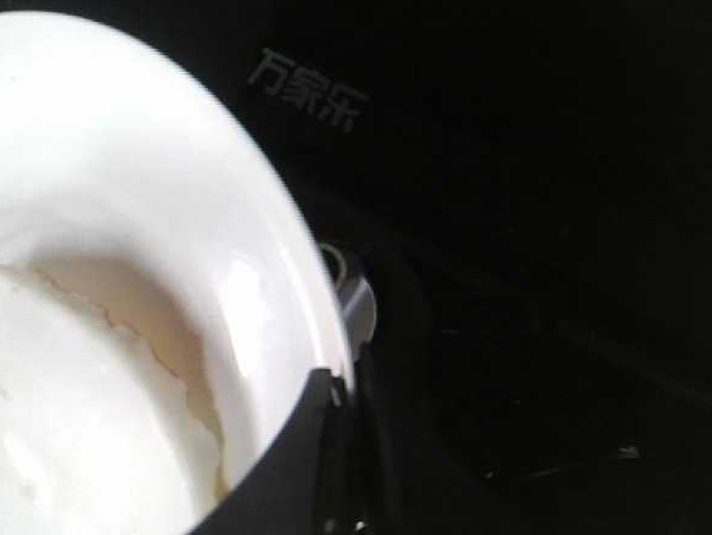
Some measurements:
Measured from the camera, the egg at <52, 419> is 13.6 cm away.
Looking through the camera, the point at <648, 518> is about 18.2 cm away.
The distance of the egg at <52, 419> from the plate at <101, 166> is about 5.9 cm.
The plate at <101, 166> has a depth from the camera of 14.1 cm.
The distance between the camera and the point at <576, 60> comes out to 19.5 cm.
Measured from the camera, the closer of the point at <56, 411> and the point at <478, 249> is the point at <56, 411>.
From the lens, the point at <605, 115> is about 19.3 cm away.
